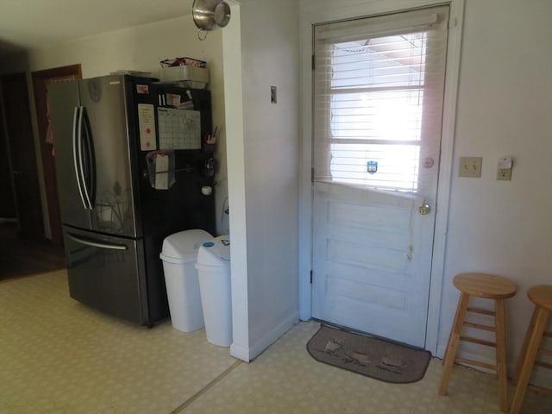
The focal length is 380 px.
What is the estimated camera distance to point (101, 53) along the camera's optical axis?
3607 mm

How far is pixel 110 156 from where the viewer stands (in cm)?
252

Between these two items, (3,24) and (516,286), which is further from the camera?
(3,24)

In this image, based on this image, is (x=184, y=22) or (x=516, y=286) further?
(x=184, y=22)

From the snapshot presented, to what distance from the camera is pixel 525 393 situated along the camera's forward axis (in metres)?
1.96

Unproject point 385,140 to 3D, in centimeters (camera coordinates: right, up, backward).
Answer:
(66, 40, -229)

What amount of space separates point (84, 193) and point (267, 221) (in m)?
1.33

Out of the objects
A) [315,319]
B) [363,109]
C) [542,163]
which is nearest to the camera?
[542,163]

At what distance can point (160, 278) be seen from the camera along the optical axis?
109 inches

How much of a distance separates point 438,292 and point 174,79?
2317mm

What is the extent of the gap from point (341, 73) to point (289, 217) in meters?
0.99

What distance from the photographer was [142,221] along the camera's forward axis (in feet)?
8.45

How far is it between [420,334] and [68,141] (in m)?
2.75

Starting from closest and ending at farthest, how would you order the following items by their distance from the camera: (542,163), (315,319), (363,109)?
(542,163)
(363,109)
(315,319)

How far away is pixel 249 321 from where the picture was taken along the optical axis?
2322 mm

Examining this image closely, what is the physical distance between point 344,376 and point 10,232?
17.0 feet

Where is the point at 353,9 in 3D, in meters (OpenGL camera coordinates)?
(0.46, 1.17, -2.26)

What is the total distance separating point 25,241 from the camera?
4.86 metres

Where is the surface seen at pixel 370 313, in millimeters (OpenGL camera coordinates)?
(641, -723, -2574)

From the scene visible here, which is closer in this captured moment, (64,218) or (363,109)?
(363,109)

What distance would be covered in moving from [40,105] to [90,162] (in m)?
2.39

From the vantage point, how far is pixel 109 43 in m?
3.51

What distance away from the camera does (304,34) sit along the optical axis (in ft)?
8.07
